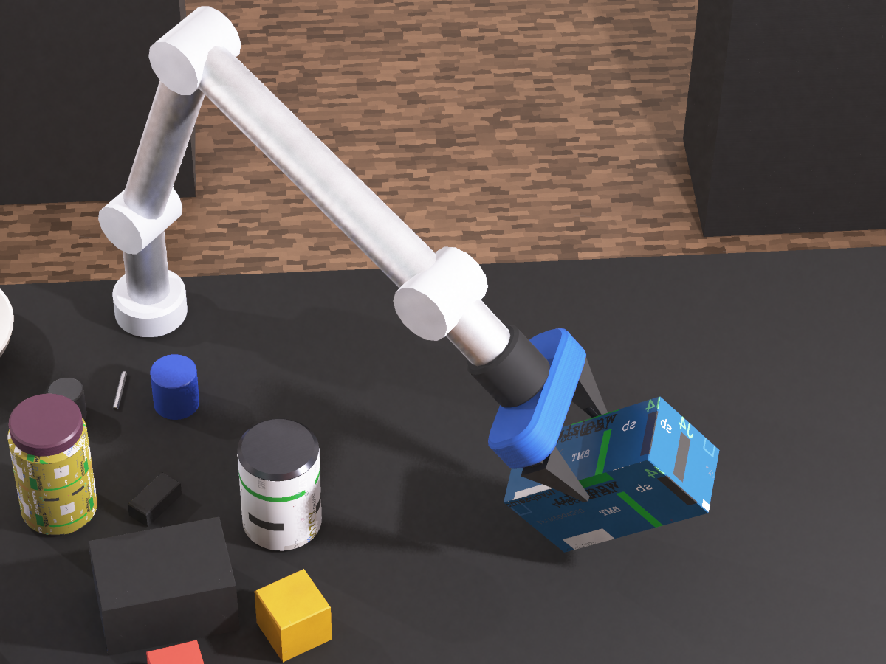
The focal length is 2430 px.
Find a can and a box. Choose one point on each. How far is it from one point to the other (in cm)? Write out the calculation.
Can: pixel (280, 484), depth ≈ 218.3 cm
Box: pixel (622, 476), depth ≈ 210.9 cm
Offset across the image ≈ 30.2 cm
Depth offset = 218.3 - 210.9 = 7.4 cm
Total distance = √(offset across the image² + depth offset²) = √(30.2² + 7.4²) = 31.1 cm
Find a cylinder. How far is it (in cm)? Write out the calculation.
Pixel: (175, 386)
Opposite edges: (171, 355), (178, 419)
Size in pixels = √((178 - 171)² + (419 - 355)²) = 64 px
Actual size ≈ 6.2 cm
Distance = focal length · actual size / size in pixels = 2430 · 6.2 / 64 = 235.4 cm
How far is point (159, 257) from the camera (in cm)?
238.8
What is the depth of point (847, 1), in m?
3.367
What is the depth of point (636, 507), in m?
2.143
